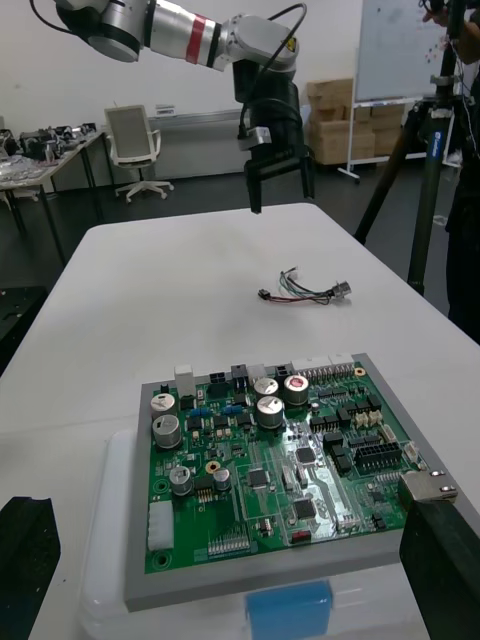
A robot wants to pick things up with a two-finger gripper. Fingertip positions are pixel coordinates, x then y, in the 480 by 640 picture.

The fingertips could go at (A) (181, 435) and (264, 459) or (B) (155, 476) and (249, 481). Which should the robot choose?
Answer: B

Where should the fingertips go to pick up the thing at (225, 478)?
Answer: [[158, 469], [245, 501]]

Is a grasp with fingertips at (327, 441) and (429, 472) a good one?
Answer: No

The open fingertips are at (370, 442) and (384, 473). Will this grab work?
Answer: Yes

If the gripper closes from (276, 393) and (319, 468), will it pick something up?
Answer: No

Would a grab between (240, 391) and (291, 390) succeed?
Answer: No

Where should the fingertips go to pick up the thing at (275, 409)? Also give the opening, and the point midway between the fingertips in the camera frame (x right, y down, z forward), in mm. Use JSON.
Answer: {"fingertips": [[247, 388], [287, 432]], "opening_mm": 52, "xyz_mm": [23, 64, 285]}

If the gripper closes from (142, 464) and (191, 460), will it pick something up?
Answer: No

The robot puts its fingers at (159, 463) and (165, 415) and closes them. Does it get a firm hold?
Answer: No

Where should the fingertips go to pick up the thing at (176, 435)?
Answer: [[139, 445], [196, 429]]

